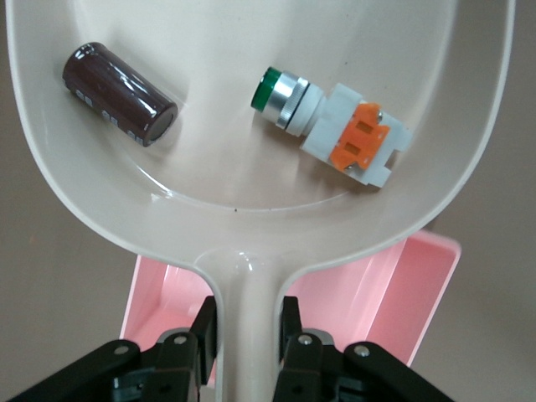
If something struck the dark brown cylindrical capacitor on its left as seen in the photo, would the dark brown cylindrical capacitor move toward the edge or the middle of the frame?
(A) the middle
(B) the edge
(A)
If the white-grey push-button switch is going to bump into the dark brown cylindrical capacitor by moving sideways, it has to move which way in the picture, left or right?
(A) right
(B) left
(B)
